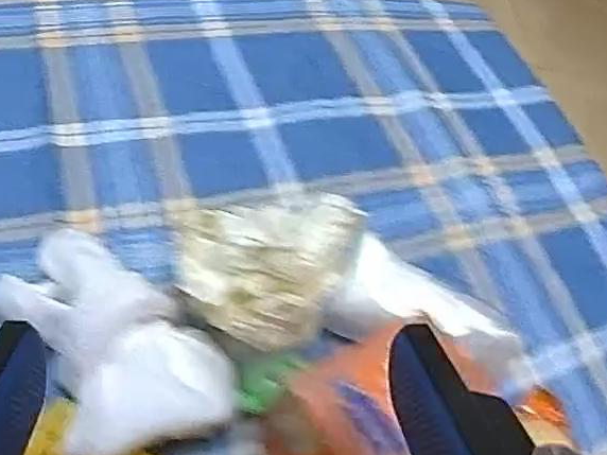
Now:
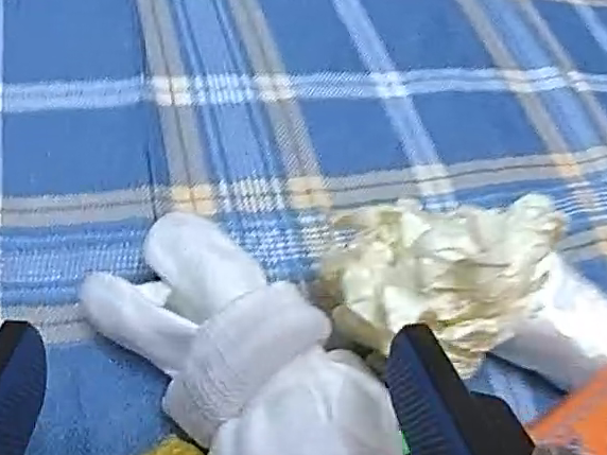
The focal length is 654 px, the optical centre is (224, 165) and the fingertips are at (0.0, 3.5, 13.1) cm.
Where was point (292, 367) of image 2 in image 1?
[137, 334]
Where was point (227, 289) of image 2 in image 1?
[94, 281]
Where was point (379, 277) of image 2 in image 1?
[202, 264]
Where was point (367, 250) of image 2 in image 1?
[193, 244]
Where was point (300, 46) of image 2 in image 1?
[181, 90]
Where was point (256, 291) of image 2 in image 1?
[110, 279]
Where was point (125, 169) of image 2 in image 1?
[31, 198]
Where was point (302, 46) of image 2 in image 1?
[183, 90]
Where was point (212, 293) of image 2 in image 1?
[84, 285]
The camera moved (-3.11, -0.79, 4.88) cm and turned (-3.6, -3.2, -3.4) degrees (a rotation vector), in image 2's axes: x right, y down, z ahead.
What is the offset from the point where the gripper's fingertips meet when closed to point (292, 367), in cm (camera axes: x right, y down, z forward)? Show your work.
Same point in image 1: (137, 334)
Lens distortion: small
With the camera's turn undone = (137, 334) rotated by (3.6, 3.2, 3.4) degrees = (166, 286)
Disparity in x = 166 - 292 = -126 px
Pixels from centre = 166 - 224 = -58 px
Depth = (focal length * move right - pixels from centre * move ahead) / disparity = (654 * (-3.11) - (-58) * 4.88) / (-126) = (-2033.94 - (-283.04)) / (-126) = -1750.9 / (-126) = 13.9 cm
Right of the camera: about 1.5 cm
Down from the camera: about 4.5 cm
Offset = (right, down, depth) - fingertips = (1.5, 4.5, 13.9) - (0.0, 3.5, 13.1) = (1.5, 1.0, 0.8) cm
If I closed now, would that point be between the fingertips? maybe
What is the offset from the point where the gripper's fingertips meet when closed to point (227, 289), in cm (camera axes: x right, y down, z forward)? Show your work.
Same point in image 1: (94, 281)
Lens distortion: small
With the camera's turn undone = (94, 281) rotated by (3.6, 3.2, 3.4) degrees = (127, 231)
Disparity in x = 127 - 227 = -100 px
Pixels from centre = 127 - 224 = -97 px
Depth = (focal length * move right - pixels from centre * move ahead) / disparity = (654 * (-3.11) - (-97) * 4.88) / (-100) = (-2033.94 - (-473.36)) / (-100) = -1560.58 / (-100) = 15.6 cm
Right of the camera = (x - centre x) * depth / focal length = (227 - 224) * 15.6 / 654 = 0.1 cm
Down from the camera = (y - centre y) * depth / focal length = (289 - 165) * 15.6 / 654 = 3.0 cm
Offset = (right, down, depth) - fingertips = (0.1, 3.0, 15.6) - (0.0, 3.5, 13.1) = (0.1, -0.5, 2.5) cm
If I closed now, would that point be between the fingertips? no
